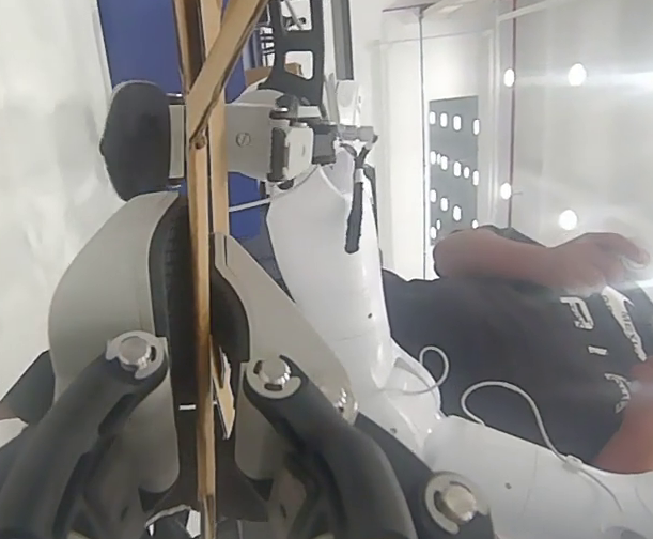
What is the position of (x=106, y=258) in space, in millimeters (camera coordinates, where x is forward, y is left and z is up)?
(105, 47, 2)

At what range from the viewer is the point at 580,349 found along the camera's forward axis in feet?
2.467

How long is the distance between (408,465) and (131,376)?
0.048 metres

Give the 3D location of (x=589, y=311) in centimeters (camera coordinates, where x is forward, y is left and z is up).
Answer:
(80.1, -35.9, -5.8)

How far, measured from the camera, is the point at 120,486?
0.083m

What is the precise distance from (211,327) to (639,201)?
22.761ft

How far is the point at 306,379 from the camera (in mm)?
95

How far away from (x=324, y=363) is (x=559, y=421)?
69.5 cm

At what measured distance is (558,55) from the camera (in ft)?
22.214

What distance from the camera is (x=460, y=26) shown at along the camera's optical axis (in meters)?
7.331

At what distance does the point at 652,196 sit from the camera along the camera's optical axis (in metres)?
6.022

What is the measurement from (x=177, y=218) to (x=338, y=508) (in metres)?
0.076

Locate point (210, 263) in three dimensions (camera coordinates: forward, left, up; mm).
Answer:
(122, 28, 1)

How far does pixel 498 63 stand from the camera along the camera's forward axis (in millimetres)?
7372

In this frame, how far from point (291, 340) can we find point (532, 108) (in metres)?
7.871

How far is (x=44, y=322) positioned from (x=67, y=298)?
300 millimetres

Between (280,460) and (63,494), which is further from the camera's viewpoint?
(280,460)

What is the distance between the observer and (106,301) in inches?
3.89

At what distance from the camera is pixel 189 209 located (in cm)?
11.5
